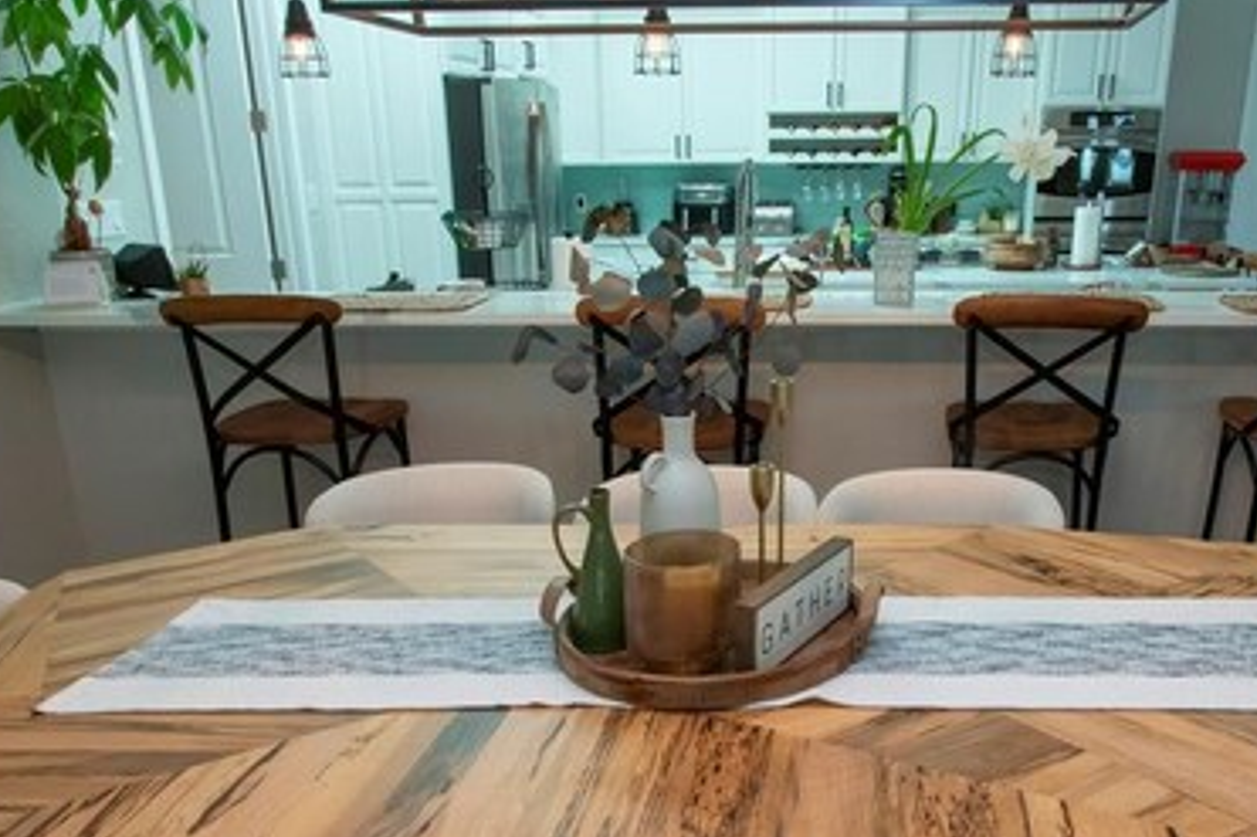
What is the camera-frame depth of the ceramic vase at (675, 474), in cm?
137.9
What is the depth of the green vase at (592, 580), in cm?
137.8
